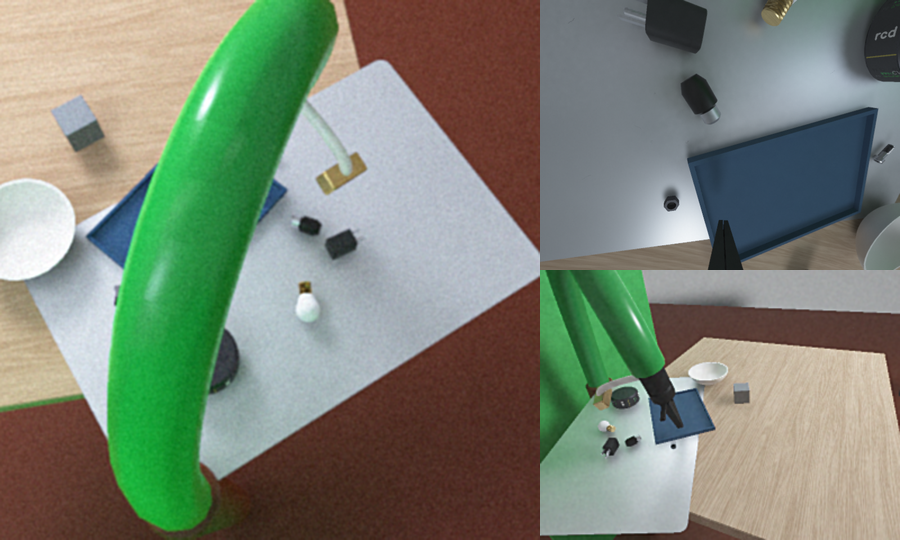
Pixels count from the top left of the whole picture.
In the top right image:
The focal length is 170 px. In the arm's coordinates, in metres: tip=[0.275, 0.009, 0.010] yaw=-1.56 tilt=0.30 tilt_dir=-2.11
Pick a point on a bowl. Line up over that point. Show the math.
Bowl: pixel (885, 244)
Spot straight below the gripper: (717, 210)
Offset right in the picture ≈ 0.304 m
Offset up in the picture ≈ -0.120 m
Picture right, in the arm's axes = (cos(yaw), sin(yaw)) = (cos(-1.56), sin(-1.56)) = (0.011, -1.000)
Picture up, in the arm's axes = (-sin(yaw), cos(yaw)) = (1.000, 0.011)
Move = offset right × picture right + offset up × picture up = 0.304 × (0.011, -1.000) + (-0.120) × (1.000, 0.011) = (-0.117, -0.305) m
Target = tip + move = (0.275, 0.009) + (-0.117, -0.305) = (0.158, -0.296) m
Length of the move = √((-0.117)² + (-0.305)²) = 0.327 m
Lined up to begin with (within 0.02 m)? 0.327 ≥ 0.02, so no
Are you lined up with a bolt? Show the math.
Bolt: pixel (883, 154)
Spot straight below the gripper: (717, 210)
Offset right in the picture ≈ 0.222 m
Offset up in the picture ≈ 0.055 m
Picture right, in the arm's axes = (cos(yaw), sin(yaw)) = (cos(-1.56), sin(-1.56)) = (0.011, -1.000)
Picture up, in the arm's axes = (-sin(yaw), cos(yaw)) = (1.000, 0.011)
Move = offset right × picture right + offset up × picture up = 0.222 × (0.011, -1.000) + 0.055 × (1.000, 0.011) = (0.057, -0.221) m
Target = tip + move = (0.275, 0.009) + (0.057, -0.221) = (0.332, -0.212) m
Length of the move = √(0.057² + (-0.221)²) = 0.228 m
Lined up (within 0.02 m)? 0.228 ≥ 0.02, so no
